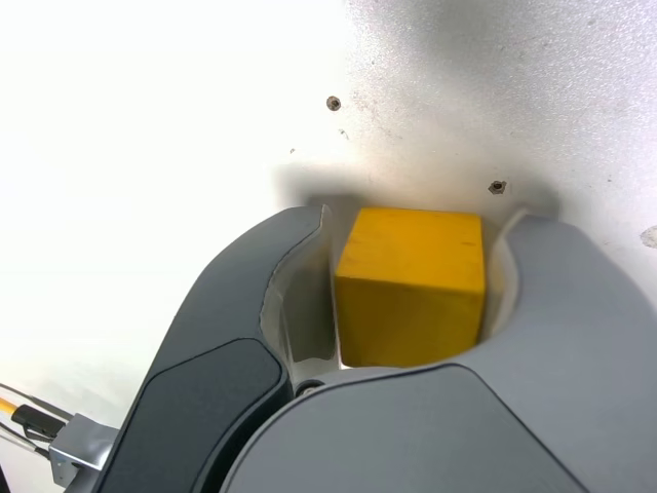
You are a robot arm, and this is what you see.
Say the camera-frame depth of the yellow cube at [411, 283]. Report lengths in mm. Its depth is about 105 mm.
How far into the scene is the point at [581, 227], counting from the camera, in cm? Around 12.5 cm.
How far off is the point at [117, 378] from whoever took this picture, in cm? Looks like 27.2 cm.
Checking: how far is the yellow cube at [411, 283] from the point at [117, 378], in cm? roughly 24.8 cm
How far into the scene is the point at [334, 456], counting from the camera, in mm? I'd estimate 52 mm.
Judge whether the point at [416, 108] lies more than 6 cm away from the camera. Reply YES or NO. YES
